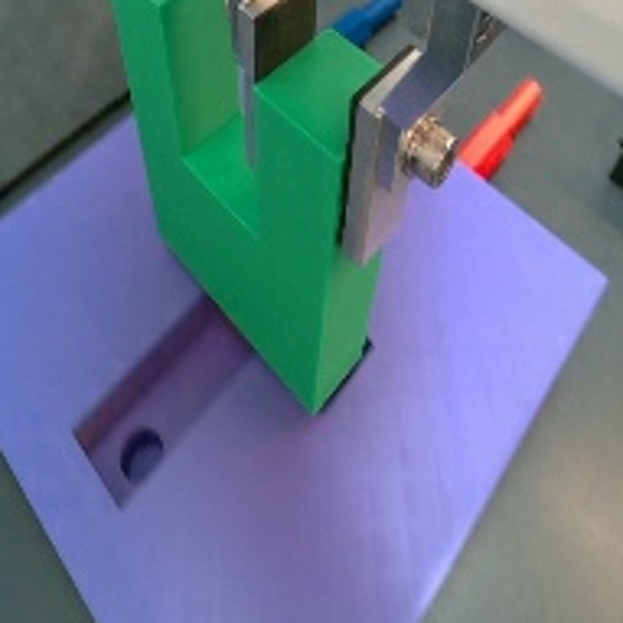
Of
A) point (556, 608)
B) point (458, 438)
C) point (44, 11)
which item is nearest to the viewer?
point (458, 438)

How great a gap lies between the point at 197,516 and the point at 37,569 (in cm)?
9.7

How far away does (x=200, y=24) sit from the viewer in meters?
0.166

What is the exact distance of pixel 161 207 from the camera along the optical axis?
0.223 metres

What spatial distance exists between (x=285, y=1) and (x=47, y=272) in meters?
0.161

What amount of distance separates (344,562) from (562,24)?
15.7 centimetres

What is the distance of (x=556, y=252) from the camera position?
0.249 meters

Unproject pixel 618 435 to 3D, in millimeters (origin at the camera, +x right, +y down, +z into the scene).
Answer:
(157, 48, 270)

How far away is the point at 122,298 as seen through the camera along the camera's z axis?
0.228m

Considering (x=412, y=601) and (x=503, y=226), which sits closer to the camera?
(x=412, y=601)

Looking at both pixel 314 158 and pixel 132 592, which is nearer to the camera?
pixel 314 158

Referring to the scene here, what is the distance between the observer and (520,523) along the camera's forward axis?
249 mm

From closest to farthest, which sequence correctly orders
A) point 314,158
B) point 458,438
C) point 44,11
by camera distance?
point 314,158 < point 458,438 < point 44,11

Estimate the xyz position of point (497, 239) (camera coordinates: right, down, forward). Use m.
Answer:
(0.090, -0.026, 0.251)

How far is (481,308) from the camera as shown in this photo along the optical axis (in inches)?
9.20

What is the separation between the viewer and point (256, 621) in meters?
0.177

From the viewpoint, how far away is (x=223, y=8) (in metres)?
0.170

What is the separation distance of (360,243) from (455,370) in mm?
103

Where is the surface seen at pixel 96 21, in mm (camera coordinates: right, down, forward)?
(-148, -149, 336)

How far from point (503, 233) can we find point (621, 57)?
0.655 feet

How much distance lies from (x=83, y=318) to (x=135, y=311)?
0.076 feet

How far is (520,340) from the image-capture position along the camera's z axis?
227 millimetres

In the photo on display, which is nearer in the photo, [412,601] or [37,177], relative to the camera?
[412,601]
